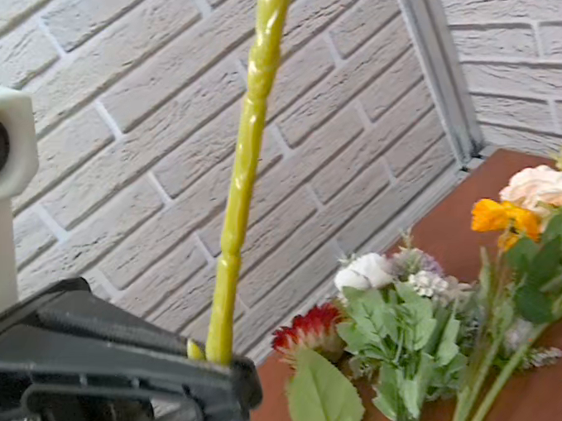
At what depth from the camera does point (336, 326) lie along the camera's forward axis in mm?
588

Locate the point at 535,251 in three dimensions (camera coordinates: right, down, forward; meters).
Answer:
(0.227, 0.036, 0.494)

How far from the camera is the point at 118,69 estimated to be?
0.61m

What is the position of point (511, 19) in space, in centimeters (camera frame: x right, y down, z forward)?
(27.2, -20.8, 66.8)

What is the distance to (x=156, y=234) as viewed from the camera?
671mm

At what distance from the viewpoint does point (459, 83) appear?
797 mm

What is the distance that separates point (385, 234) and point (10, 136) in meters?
0.69

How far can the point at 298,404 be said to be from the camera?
1.803 feet

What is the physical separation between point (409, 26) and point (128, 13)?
0.37 meters

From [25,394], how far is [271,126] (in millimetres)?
566

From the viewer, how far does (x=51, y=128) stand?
0.59 metres

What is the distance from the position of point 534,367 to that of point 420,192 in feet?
1.29

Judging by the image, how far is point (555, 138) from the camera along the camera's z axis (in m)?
0.71

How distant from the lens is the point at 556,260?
19.74 inches

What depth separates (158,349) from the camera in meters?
0.17

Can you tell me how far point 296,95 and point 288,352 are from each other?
30.4 cm

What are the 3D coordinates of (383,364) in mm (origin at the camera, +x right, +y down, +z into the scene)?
(100, 143, 539)
